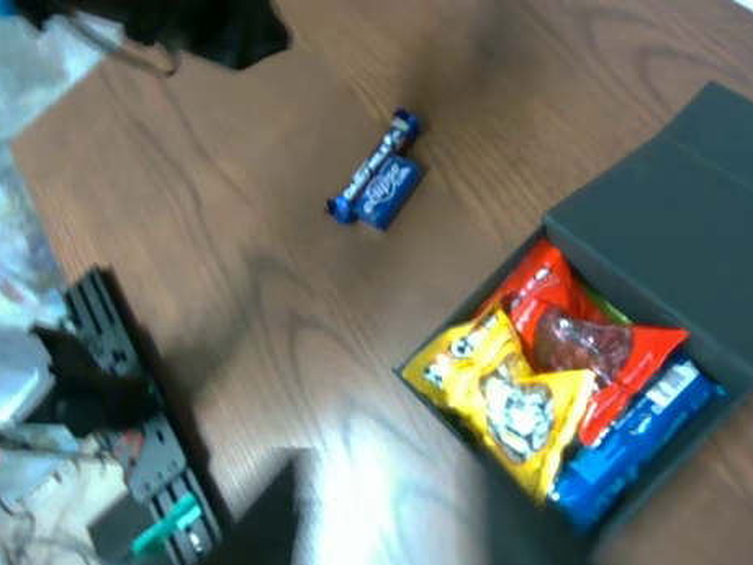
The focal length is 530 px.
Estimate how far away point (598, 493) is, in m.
0.398
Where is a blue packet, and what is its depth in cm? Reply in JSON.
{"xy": [598, 474], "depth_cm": 39.8}
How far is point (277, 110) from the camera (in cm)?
68.8
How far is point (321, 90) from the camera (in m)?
0.675
